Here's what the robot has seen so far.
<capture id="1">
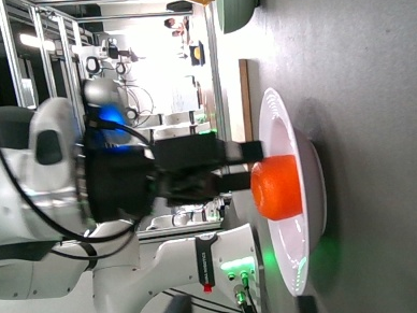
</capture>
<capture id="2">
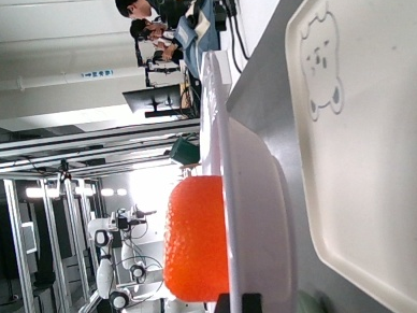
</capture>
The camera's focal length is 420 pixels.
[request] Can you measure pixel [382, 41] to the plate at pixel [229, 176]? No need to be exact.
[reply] 174 millimeters
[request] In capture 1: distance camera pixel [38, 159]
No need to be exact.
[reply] 402 millimeters
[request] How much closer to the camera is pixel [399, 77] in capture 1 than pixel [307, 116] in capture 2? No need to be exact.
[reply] 228 millimeters
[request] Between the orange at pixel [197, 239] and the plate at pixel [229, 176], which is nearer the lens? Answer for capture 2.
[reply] the plate
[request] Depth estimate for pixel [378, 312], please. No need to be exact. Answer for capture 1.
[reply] 289 millimeters
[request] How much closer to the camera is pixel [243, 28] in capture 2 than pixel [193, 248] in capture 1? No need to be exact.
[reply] 155 millimeters
